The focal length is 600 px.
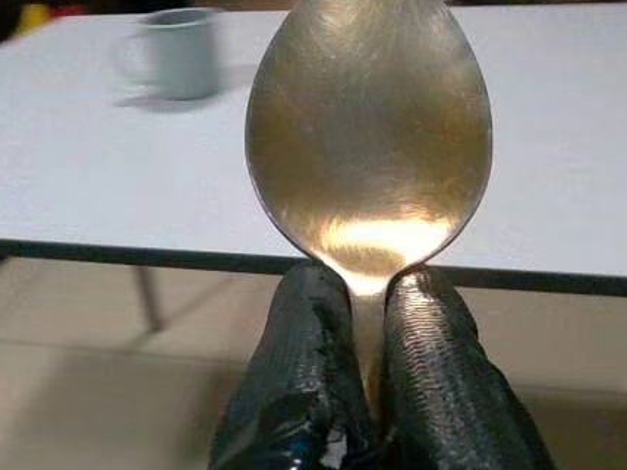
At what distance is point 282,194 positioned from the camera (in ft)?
0.38

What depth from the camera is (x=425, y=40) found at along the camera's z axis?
11.6 centimetres

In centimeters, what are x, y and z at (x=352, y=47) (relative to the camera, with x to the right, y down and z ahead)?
(0.8, -3.6, 11.6)

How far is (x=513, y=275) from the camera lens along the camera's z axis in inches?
12.61

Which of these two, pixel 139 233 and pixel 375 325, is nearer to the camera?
pixel 375 325

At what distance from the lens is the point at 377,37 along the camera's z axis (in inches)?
4.56

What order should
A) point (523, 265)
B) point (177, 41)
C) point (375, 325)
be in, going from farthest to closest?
point (177, 41) > point (523, 265) > point (375, 325)

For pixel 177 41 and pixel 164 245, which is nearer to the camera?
pixel 164 245

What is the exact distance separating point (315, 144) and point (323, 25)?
2.5 cm

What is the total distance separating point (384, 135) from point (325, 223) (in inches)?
0.77

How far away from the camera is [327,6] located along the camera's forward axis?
4.78 inches

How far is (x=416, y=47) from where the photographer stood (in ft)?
0.38

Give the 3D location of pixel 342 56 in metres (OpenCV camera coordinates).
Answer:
(0.006, -0.035, 0.117)

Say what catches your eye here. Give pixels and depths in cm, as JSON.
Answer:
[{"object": "golden spoon", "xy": [369, 116], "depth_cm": 11.2}]

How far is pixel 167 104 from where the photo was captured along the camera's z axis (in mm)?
579

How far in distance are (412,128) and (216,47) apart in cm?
52.4

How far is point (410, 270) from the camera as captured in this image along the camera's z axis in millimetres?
101
